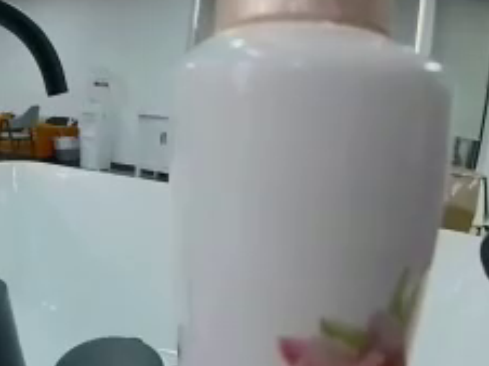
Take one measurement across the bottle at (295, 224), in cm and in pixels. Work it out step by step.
Physical size ≈ 4.7 cm
Edge pixels: (176, 221), (436, 229)
Size in the image = √((436 - 176)² + (229 - 221)²) = 260 px
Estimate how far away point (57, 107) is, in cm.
433.7
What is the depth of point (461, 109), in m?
3.31
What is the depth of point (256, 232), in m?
0.05
